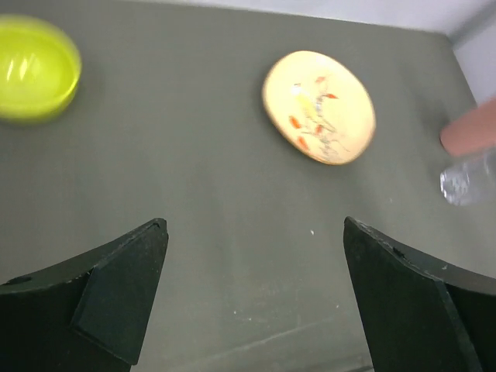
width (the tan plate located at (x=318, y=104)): 7.8 in
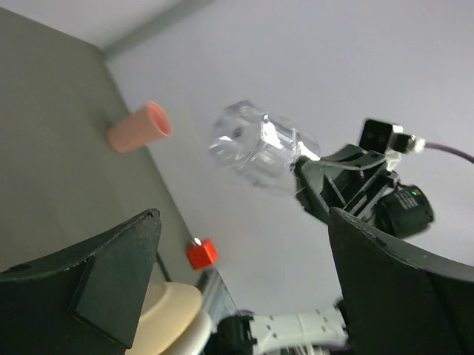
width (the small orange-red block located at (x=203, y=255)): 3.2 in
